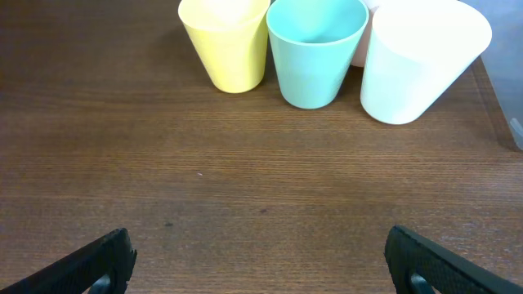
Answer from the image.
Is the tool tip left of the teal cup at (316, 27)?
Yep

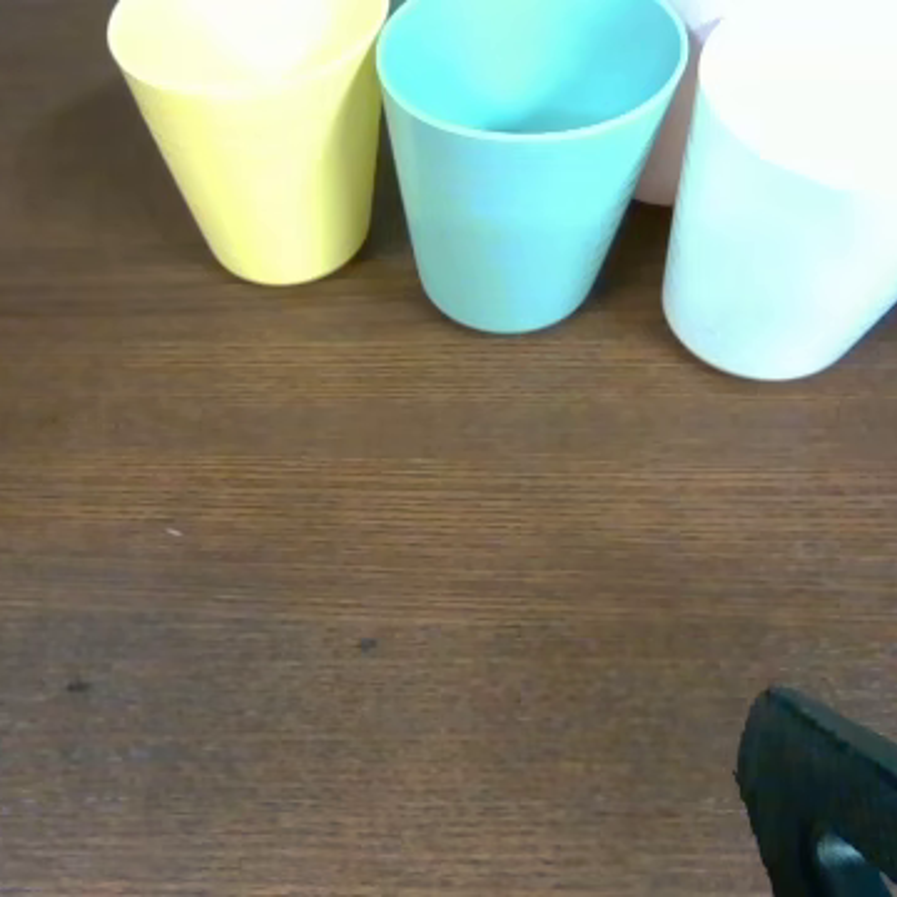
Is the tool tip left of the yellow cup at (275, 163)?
Nope

